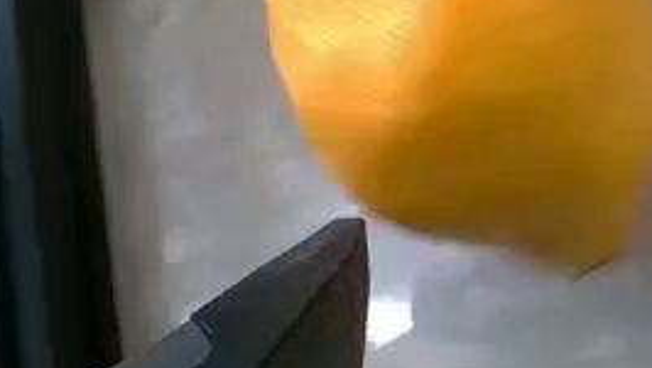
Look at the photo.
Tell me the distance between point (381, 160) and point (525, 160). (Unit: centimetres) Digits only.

1.7

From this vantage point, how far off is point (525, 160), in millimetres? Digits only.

92

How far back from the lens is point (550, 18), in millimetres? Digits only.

86

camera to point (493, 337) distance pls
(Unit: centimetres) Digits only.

13.3

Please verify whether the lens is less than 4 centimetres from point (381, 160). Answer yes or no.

No.

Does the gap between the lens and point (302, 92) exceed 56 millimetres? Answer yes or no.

Yes.

